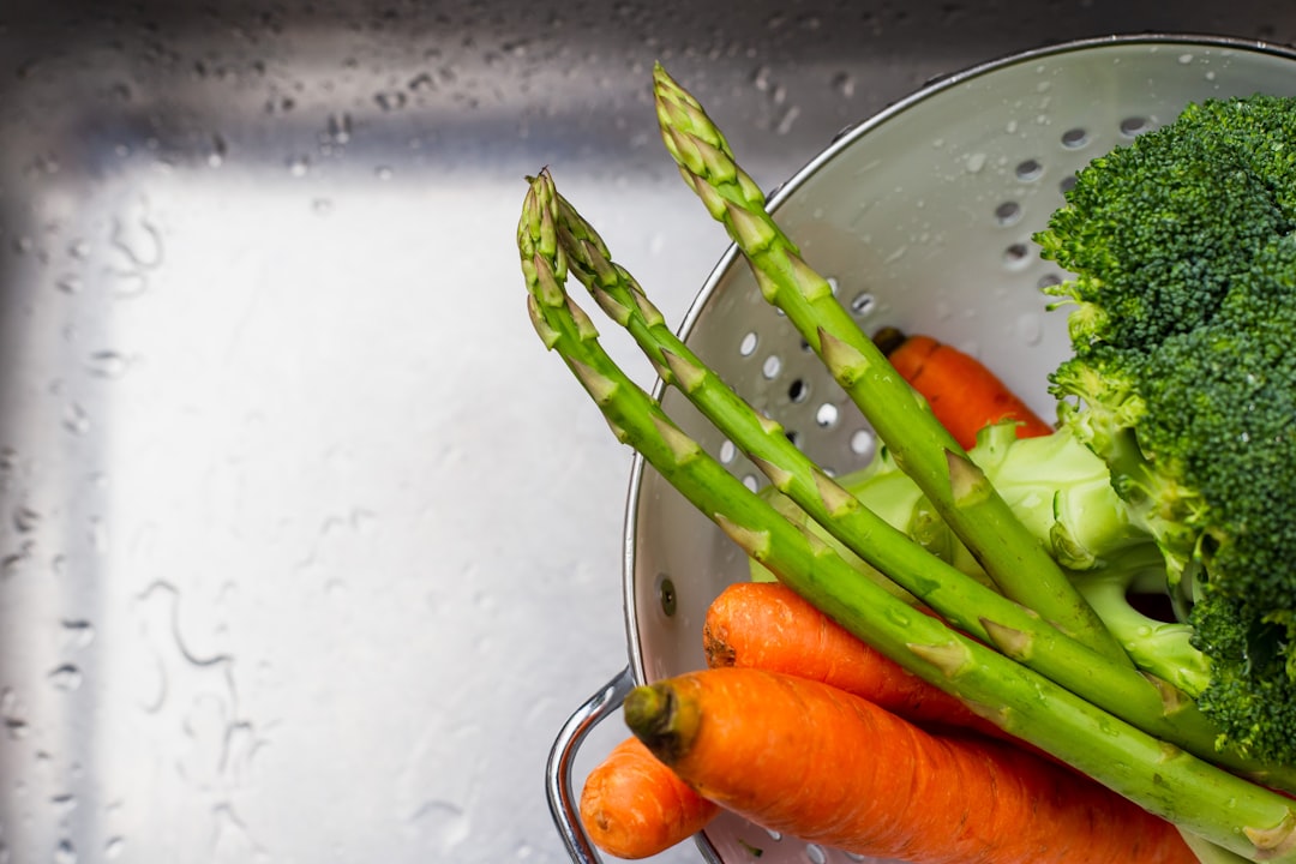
Which is farther from the spot the photo was taken from, the carrot seen at (820, 654) or the surface at (405, 684)? Reply in plain English.

The surface at (405, 684) sits farther back.

Say whether the asparagus spear seen at (871, 379) sits closer to the lens than the surface at (911, 274) does. (yes/no)

yes

Could you estimate how far the surface at (1231, 712) is from the camera? Roughly is fine. Reply in plain English.

Roughly 0.36 m.

